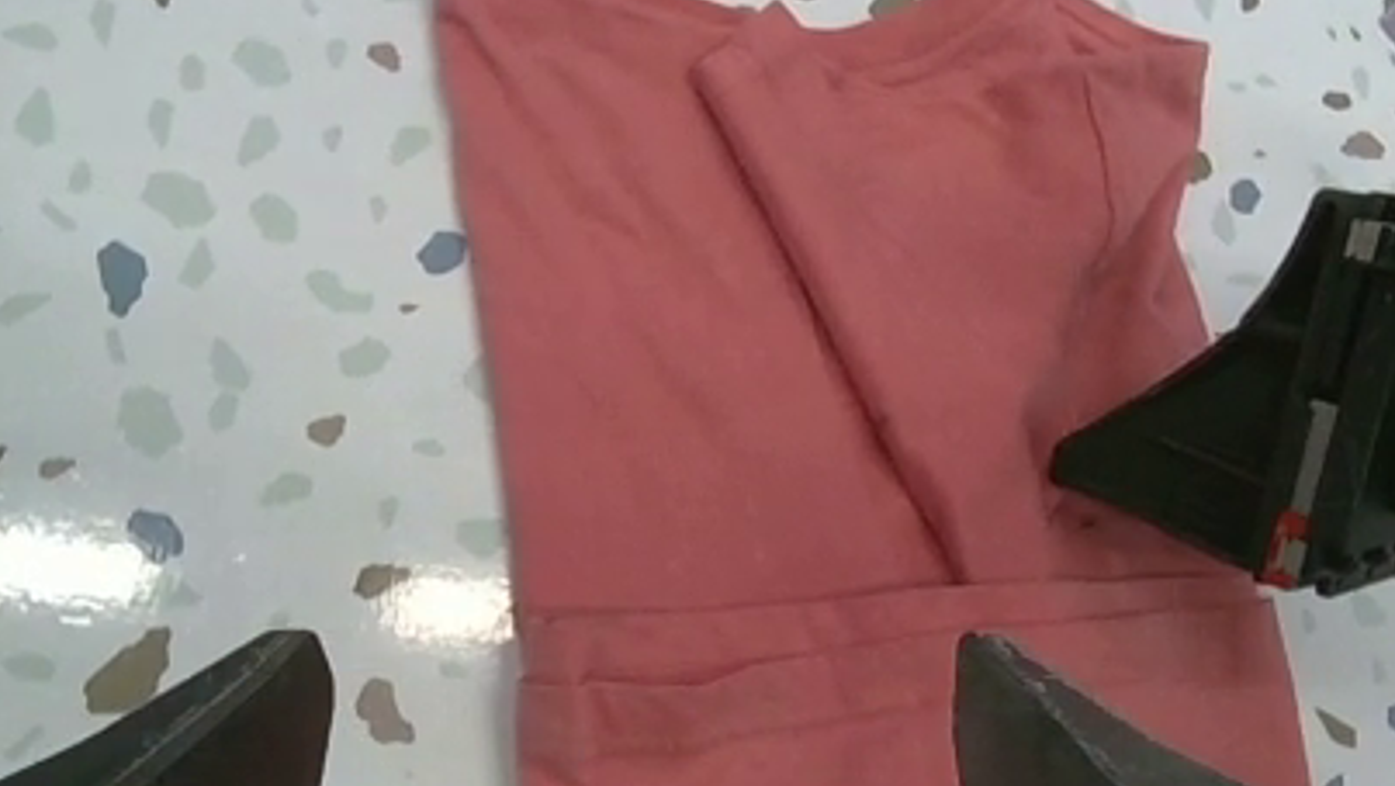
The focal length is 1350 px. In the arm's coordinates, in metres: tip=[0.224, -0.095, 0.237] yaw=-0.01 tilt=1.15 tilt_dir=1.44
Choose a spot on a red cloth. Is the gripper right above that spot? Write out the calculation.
Red cloth: at (808, 282)
Where the gripper would land: (440, 774)
Offset right in the image ≈ 0.103 m
Offset up in the image ≈ 0.152 m
Image right, in the arm's axes = (cos(yaw), sin(yaw)) = (cos(-0.01), sin(-0.01)) = (1.000, -0.010)
Image up, in the arm's axes = (-sin(yaw), cos(yaw)) = (0.010, 1.000)
Move = offset right · image right + offset up · image up = 0.103 · (1.000, -0.010) + 0.152 · (0.010, 1.000) = (0.105, 0.151) m
New position = tip + move = (0.224, -0.095) + (0.105, 0.151) = (0.329, 0.056) m
Distance to move = √(0.105² + 0.151²) = 0.184 m
Lined up (within 0.02 m)? 0.184 ≥ 0.02, so no
